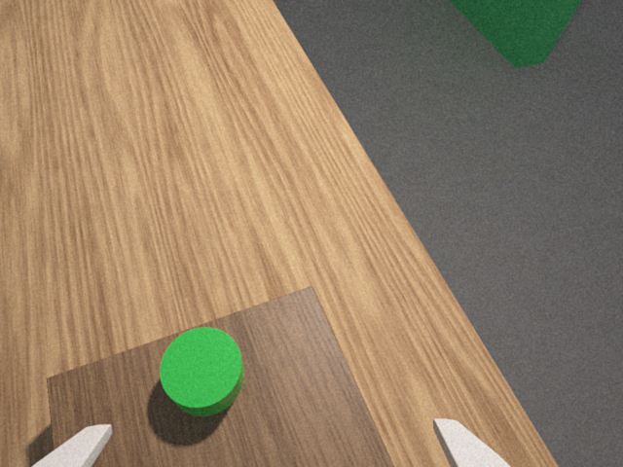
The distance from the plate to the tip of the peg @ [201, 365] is 2.0 centimeters.
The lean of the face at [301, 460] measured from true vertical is 90°.
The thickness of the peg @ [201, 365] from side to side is 3.7 centimeters.
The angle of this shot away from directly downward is 33°.
